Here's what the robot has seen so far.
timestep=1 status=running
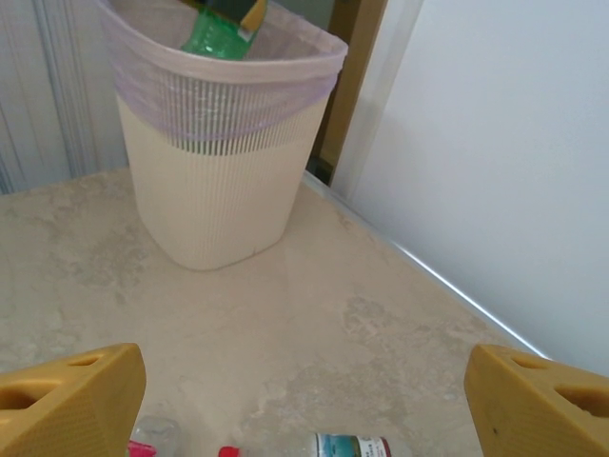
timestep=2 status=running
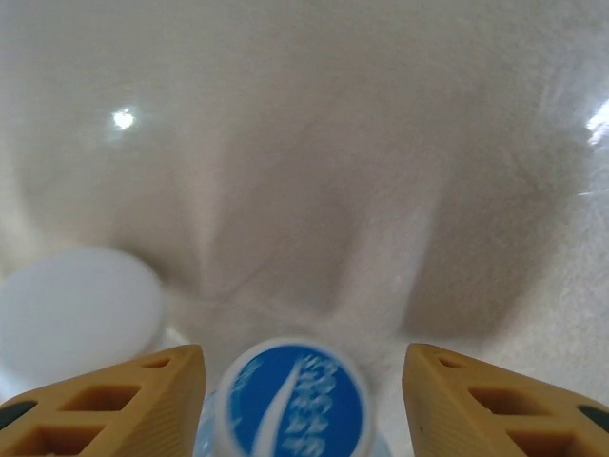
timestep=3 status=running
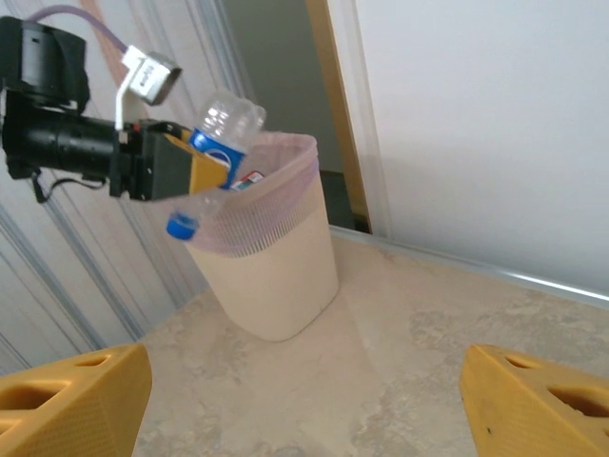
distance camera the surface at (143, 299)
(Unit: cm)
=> 83.9
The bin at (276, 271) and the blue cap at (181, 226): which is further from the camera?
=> bin
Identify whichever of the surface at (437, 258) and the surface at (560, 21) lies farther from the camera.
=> surface at (437, 258)
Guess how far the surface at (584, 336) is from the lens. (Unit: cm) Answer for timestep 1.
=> 56.2
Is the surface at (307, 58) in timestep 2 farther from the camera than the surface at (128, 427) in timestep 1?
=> no
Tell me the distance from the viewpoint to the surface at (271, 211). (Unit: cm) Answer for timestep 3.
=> 54.0
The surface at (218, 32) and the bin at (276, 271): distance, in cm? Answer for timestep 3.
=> 57.9
